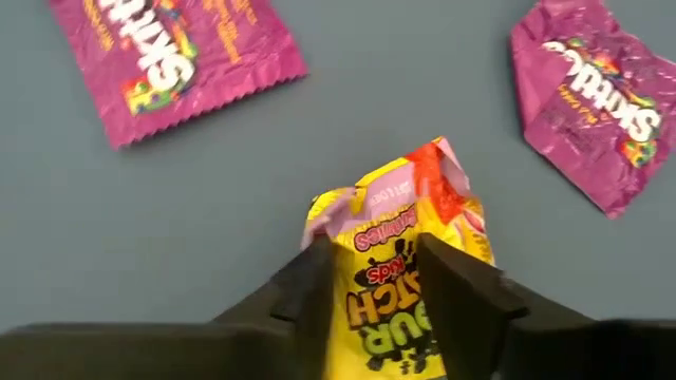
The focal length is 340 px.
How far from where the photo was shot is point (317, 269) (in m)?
0.077

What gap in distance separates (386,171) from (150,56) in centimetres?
9.1

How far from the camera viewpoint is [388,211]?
101 mm

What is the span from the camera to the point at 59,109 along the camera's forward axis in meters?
0.114

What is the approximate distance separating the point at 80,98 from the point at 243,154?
0.190 ft

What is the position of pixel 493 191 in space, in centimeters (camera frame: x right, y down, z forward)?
(5.9, -0.1, 13.1)

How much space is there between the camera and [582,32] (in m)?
0.139

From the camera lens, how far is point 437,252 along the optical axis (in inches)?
3.44

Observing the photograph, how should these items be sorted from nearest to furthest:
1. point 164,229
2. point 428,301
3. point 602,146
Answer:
point 428,301 < point 164,229 < point 602,146

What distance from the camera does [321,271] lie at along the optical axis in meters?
0.080

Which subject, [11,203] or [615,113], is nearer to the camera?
[11,203]

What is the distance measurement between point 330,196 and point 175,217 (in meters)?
0.054

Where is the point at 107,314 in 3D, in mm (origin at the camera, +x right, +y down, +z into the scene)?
(-74, 38, 108)

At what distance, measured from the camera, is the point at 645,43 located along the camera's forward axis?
0.492ft

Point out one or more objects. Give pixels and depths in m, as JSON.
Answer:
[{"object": "yellow packet", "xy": [396, 253], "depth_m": 0.099}]

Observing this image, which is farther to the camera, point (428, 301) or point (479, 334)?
point (428, 301)

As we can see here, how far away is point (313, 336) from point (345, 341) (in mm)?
30

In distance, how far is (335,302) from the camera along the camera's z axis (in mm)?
100
